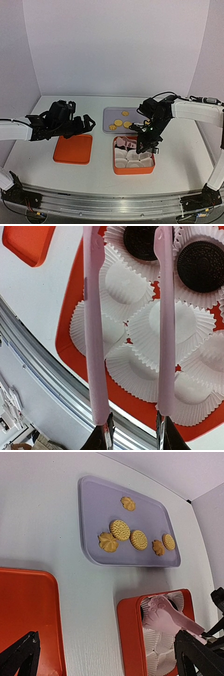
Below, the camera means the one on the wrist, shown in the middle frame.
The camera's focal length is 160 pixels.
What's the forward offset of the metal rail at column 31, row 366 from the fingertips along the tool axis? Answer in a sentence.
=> Ignoring sideways offset, the metal rail at column 31, row 366 is ahead of the fingertips along the approach axis by 19.5 cm.
